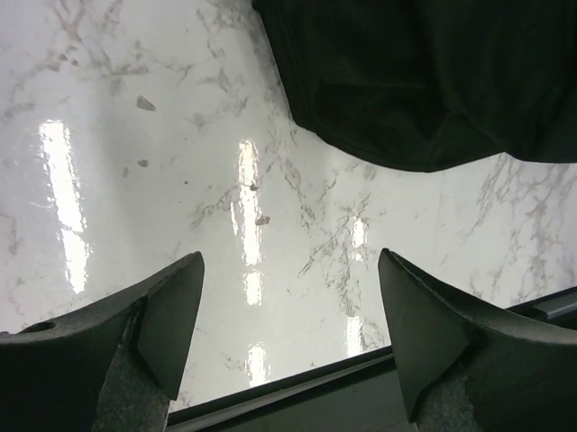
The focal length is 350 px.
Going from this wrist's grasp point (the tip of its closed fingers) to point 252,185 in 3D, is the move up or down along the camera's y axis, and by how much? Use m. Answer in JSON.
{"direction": "up", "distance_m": 0.040}

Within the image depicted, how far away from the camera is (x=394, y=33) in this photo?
0.24 meters

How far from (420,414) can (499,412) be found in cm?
4.2

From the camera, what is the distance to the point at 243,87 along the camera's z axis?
0.22 metres

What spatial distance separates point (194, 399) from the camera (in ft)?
0.86

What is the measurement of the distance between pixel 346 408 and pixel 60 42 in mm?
351

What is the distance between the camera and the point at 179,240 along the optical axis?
0.748ft

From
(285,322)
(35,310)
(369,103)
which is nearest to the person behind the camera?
(35,310)

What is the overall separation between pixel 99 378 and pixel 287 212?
19.1cm

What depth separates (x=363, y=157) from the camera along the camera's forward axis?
10.39 inches

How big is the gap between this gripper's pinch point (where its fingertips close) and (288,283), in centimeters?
12.5

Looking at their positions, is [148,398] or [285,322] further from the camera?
[285,322]

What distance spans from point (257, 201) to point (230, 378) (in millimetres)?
140

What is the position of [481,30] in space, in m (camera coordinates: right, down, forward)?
(0.141, -0.140, 0.261)

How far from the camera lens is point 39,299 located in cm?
20.2

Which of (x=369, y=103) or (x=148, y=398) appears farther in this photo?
(x=369, y=103)

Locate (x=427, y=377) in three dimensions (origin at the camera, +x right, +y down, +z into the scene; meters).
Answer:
(0.037, 0.045, 0.097)

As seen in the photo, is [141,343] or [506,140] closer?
[141,343]

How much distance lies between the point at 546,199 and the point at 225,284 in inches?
14.04

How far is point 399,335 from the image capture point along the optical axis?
0.12 metres

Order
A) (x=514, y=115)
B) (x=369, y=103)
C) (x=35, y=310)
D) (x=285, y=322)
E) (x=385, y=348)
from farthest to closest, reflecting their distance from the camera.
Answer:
(x=385, y=348)
(x=514, y=115)
(x=285, y=322)
(x=369, y=103)
(x=35, y=310)

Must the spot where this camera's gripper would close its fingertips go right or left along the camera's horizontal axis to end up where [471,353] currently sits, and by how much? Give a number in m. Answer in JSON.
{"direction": "right", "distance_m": 0.039}

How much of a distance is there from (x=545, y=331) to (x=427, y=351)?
3.4cm

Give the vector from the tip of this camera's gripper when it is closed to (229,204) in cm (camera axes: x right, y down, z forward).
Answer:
(-4.1, -2.7, 8.7)

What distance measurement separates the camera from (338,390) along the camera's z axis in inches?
12.61

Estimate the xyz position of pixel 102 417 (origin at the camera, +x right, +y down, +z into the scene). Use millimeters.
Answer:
(-41, 43, 74)

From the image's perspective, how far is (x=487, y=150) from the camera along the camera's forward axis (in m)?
0.32
